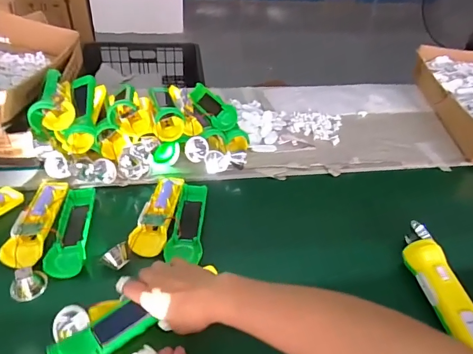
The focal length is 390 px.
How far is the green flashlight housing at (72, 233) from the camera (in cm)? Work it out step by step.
Edges: (91, 187), (57, 278)
Real size ≈ 14.5 cm
Size in pixels = √((91 - 57)² + (278 - 187)²) = 97 px
Depth = focal length × real size / size in pixels = 390 × 14.5 / 97 = 58.3 cm
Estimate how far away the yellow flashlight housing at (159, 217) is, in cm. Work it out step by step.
Edges: (178, 178), (139, 255)
Real size ≈ 13.7 cm
Size in pixels = √((178 - 139)² + (255 - 178)²) = 86 px
Depth = focal length × real size / size in pixels = 390 × 13.7 / 86 = 62.1 cm
